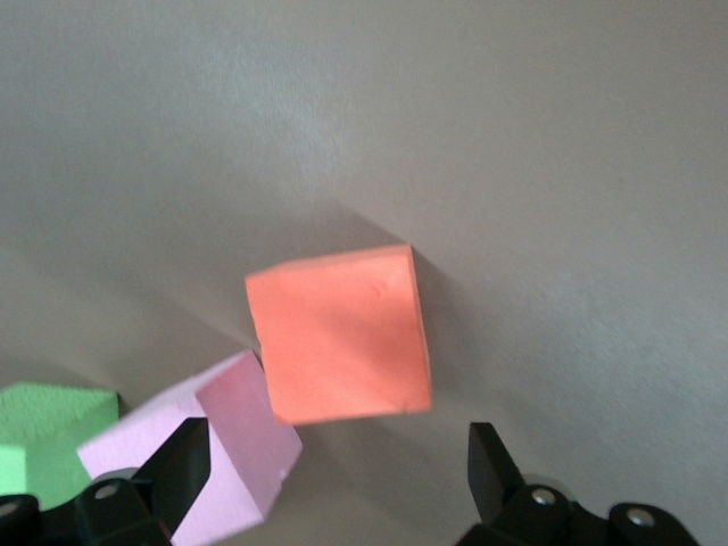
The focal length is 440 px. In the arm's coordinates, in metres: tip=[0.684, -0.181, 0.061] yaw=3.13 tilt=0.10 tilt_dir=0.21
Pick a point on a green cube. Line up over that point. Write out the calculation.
Green cube: at (46, 438)
Spot straight below the gripper: (359, 382)
Error right in the image: about -0.140 m
Error up in the image: about -0.013 m
Image right, in the arm's axes = (cos(yaw), sin(yaw)) = (cos(3.13), sin(3.13)) = (-1.000, 0.012)
Image up, in the arm's axes = (-sin(yaw), cos(yaw)) = (-0.012, -1.000)
Move = error right * image right + error up * image up = -0.140 * (-1.000, 0.012) + (-0.013) * (-0.012, -1.000) = (0.140, 0.011) m
Target = tip + move = (0.684, -0.181) + (0.140, 0.011) = (0.824, -0.170) m
Length of the move = sqrt(0.140^2 + 0.011^2) = 0.140 m
Lined up already (within 0.02 m)? 0.140 >= 0.02, so no
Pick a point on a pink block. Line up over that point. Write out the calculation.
Pink block: at (246, 430)
Spot straight below the gripper: (359, 382)
Error right in the image: about -0.046 m
Error up in the image: about -0.008 m
Image right, in the arm's axes = (cos(yaw), sin(yaw)) = (cos(3.13), sin(3.13)) = (-1.000, 0.012)
Image up, in the arm's axes = (-sin(yaw), cos(yaw)) = (-0.012, -1.000)
Move = error right * image right + error up * image up = -0.046 * (-1.000, 0.012) + (-0.008) * (-0.012, -1.000) = (0.046, 0.007) m
Target = tip + move = (0.684, -0.181) + (0.046, 0.007) = (0.730, -0.174) m
Length of the move = sqrt(0.046^2 + 0.007^2) = 0.047 m
Lined up already (within 0.02 m)? 0.047 >= 0.02, so no
